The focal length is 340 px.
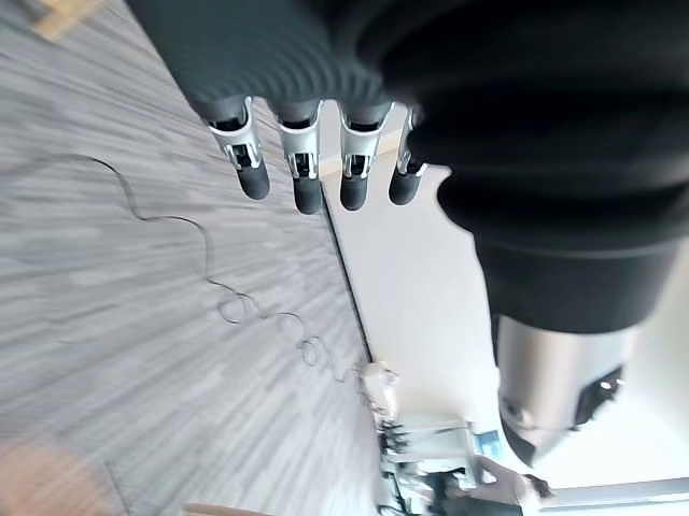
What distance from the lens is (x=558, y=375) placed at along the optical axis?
10.9 centimetres

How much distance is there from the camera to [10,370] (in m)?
0.555

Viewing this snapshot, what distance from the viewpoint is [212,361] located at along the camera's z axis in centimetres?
101.6

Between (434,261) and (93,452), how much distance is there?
2042 millimetres

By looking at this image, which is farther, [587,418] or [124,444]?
[124,444]

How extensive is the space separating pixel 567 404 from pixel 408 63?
118mm

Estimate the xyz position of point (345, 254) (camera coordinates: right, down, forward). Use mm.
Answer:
(-51, -169, 2452)

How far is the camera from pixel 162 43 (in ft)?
0.235

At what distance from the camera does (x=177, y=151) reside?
3.588 feet

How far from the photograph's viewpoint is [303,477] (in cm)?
132.4

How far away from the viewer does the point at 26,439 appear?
1.800 ft

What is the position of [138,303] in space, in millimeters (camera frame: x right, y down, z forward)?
(-521, 64, 826)

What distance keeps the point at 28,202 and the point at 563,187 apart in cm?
89.2

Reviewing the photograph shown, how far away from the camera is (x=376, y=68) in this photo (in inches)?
2.76

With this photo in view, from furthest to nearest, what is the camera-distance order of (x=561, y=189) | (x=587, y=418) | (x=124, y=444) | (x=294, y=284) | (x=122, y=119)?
(x=294, y=284) > (x=122, y=119) > (x=124, y=444) > (x=587, y=418) > (x=561, y=189)

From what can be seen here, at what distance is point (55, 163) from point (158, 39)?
89.6cm

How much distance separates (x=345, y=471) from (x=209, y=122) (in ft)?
6.268

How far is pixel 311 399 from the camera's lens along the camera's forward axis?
1.561 meters

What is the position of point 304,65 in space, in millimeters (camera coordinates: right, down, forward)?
(-10, -46, 73)

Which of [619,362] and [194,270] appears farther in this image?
[194,270]

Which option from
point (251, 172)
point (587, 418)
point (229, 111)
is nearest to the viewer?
point (229, 111)

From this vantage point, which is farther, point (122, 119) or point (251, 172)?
point (122, 119)
